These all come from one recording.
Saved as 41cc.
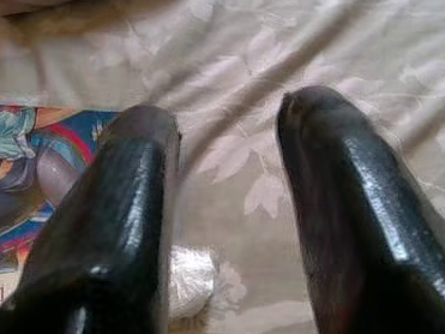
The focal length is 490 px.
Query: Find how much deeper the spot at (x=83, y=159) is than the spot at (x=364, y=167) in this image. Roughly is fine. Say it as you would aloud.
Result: twenty-two centimetres
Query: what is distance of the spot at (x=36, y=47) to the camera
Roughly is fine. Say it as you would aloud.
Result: thirty-five centimetres
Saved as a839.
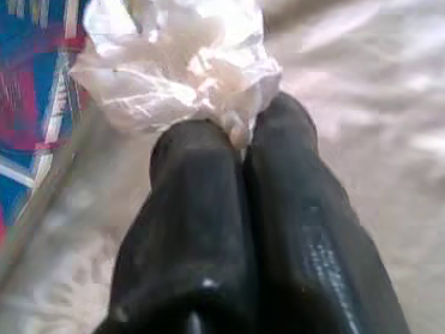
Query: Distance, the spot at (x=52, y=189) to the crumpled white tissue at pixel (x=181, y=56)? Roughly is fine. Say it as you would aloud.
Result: eight centimetres
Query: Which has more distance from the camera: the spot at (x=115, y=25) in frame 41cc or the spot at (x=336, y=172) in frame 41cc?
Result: the spot at (x=115, y=25) in frame 41cc
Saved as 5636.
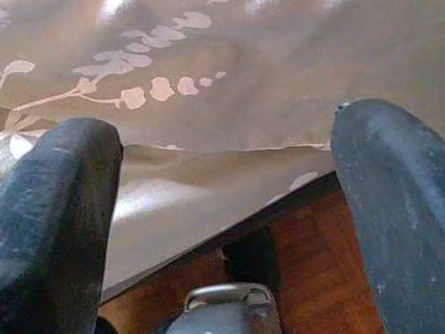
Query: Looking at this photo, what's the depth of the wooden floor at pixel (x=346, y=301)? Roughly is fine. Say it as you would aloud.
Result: sixty-five centimetres
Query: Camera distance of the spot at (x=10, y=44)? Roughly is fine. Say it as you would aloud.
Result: nineteen centimetres
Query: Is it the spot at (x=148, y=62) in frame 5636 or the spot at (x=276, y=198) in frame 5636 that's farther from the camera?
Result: the spot at (x=276, y=198) in frame 5636
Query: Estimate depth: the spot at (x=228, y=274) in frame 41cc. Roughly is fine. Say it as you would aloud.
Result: twenty-seven centimetres
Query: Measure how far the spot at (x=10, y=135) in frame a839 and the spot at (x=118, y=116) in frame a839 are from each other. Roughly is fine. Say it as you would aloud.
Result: six centimetres
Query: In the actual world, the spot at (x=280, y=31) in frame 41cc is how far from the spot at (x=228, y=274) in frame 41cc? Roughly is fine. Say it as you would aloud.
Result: twenty centimetres
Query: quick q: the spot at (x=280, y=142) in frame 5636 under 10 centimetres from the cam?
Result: no
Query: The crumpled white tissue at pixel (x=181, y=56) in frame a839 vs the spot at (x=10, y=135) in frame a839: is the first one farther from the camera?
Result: no
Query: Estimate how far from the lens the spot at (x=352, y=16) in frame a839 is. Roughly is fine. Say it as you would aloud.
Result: eighteen centimetres
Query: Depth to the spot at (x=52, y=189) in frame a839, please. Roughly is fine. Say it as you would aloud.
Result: fifteen centimetres
